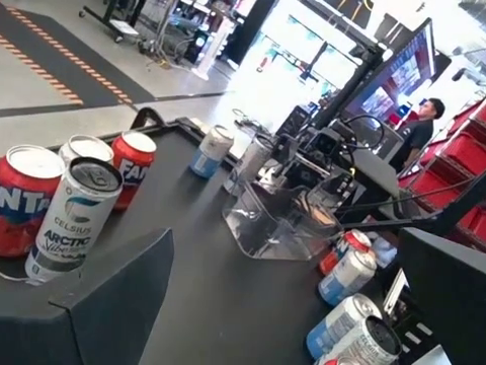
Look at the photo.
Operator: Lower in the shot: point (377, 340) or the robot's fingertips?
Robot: Point (377, 340)
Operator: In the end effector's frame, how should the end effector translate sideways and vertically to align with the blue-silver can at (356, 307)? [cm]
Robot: right: 13.8 and down: 29.3
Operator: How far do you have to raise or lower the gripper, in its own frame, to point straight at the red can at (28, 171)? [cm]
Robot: down: 4.5
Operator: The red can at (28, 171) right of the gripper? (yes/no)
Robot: No
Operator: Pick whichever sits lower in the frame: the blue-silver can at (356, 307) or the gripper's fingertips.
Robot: The blue-silver can at (356, 307)
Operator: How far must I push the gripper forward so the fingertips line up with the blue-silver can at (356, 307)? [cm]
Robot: 31.3
